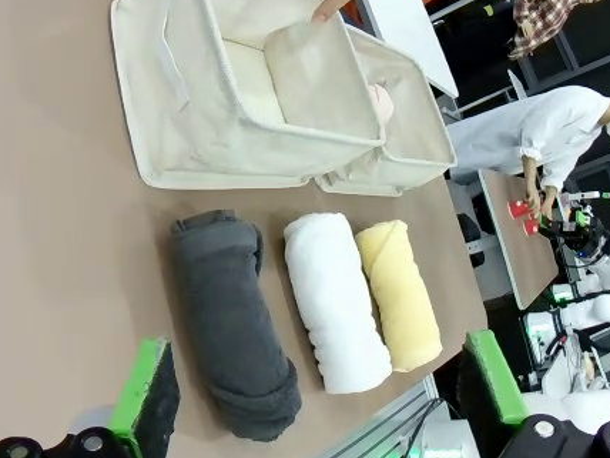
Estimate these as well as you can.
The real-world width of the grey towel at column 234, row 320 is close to 7.8 centimeters.
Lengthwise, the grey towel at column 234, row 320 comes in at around 21.0 centimeters.
